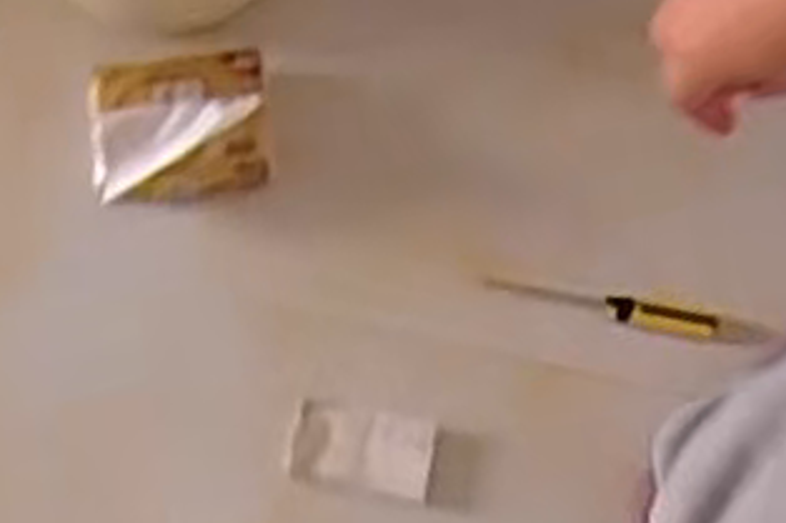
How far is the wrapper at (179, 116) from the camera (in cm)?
131.5
